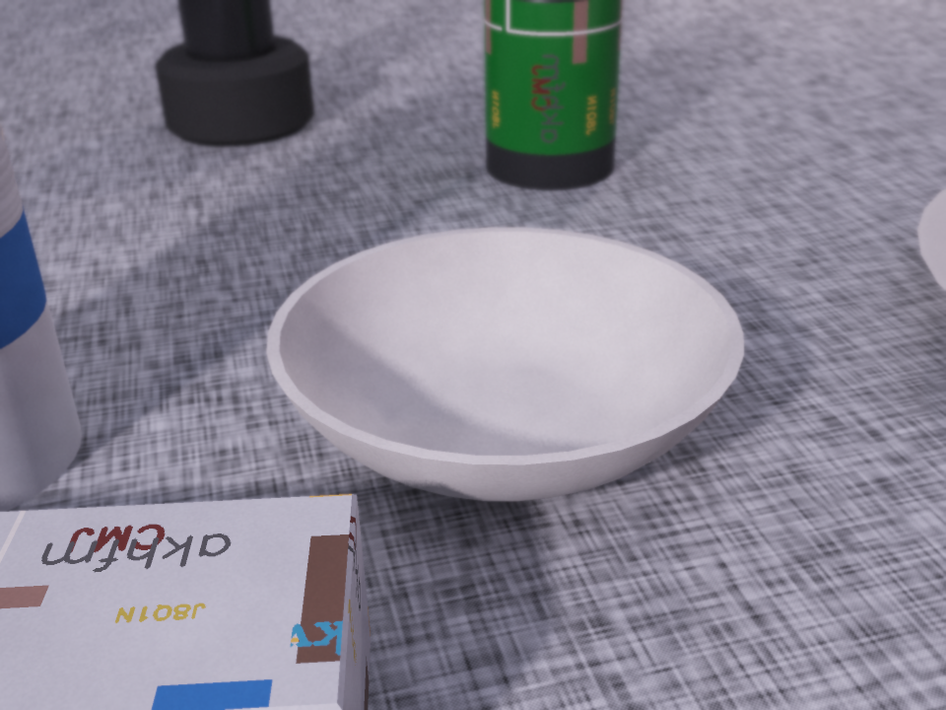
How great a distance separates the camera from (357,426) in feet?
0.838

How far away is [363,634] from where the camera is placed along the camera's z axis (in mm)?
188

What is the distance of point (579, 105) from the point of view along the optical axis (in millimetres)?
393

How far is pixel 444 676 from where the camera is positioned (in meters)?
0.198

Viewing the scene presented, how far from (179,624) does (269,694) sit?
0.022 m

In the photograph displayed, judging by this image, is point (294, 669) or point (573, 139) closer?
point (294, 669)

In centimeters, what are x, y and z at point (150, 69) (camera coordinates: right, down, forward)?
(-18.0, -15.9, 57.3)

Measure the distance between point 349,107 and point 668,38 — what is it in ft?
0.701

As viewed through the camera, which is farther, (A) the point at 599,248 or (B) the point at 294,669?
(A) the point at 599,248

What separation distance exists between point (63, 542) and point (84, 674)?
0.032 m

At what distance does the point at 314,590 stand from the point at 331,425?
0.184 ft

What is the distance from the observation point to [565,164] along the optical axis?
15.89 inches

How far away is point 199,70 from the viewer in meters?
0.443

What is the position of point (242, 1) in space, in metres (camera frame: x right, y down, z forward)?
(-0.099, -0.152, 0.442)

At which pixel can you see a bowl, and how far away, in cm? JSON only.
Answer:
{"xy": [505, 359], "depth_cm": 29.1}

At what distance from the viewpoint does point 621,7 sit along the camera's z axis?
0.390 meters

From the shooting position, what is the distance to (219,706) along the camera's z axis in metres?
0.147

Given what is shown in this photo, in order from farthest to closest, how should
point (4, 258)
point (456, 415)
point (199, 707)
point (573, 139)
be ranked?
1. point (573, 139)
2. point (456, 415)
3. point (4, 258)
4. point (199, 707)
